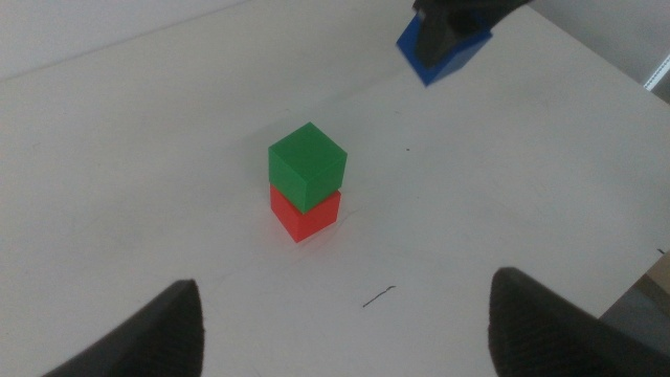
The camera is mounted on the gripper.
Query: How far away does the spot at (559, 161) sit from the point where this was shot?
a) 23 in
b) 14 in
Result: a) 23 in
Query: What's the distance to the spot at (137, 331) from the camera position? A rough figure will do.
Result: 3 in
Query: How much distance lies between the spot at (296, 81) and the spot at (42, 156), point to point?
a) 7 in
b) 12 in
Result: b) 12 in
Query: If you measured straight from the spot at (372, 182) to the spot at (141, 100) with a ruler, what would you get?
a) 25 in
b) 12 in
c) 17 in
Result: b) 12 in
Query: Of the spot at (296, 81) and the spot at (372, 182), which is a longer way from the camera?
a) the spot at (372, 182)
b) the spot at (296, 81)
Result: b) the spot at (296, 81)
